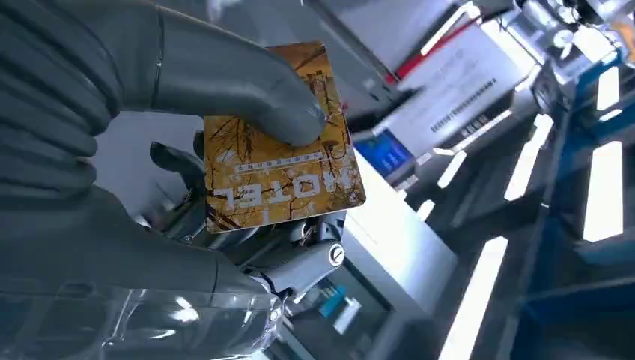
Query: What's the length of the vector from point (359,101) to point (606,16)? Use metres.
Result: roughly 1.23 m
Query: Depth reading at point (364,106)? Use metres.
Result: About 1.40 m.
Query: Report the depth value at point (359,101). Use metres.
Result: It's roughly 1.40 m from the lens.
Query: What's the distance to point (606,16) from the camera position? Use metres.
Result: Its depth is about 1.49 m.
